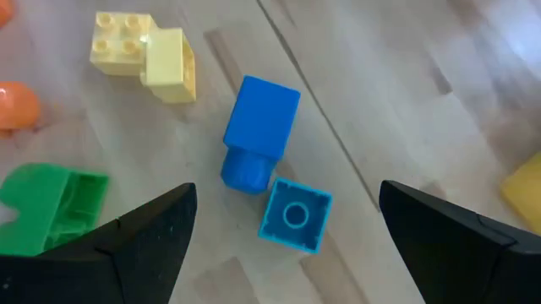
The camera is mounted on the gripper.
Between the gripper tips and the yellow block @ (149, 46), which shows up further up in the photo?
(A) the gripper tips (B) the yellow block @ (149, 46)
B
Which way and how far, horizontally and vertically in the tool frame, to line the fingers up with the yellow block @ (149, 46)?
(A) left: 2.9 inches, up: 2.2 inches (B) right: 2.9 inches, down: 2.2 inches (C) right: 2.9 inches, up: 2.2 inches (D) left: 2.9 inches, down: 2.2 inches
A
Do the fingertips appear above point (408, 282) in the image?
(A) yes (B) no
A
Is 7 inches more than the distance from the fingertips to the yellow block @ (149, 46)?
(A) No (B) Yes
B
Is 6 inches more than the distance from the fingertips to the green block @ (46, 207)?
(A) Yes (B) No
A
